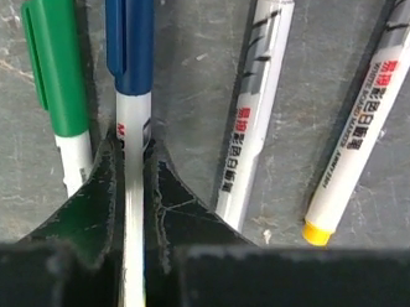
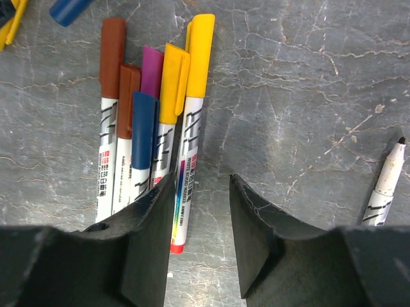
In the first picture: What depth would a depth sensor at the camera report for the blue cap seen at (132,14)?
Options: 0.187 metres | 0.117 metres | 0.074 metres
0.117 metres
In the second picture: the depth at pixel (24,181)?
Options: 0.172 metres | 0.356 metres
0.172 metres
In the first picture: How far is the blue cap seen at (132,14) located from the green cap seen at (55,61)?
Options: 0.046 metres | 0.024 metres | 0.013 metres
0.024 metres
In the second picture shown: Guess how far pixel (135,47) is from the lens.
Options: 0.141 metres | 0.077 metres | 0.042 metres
0.141 metres
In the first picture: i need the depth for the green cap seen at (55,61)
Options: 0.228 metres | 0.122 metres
0.122 metres
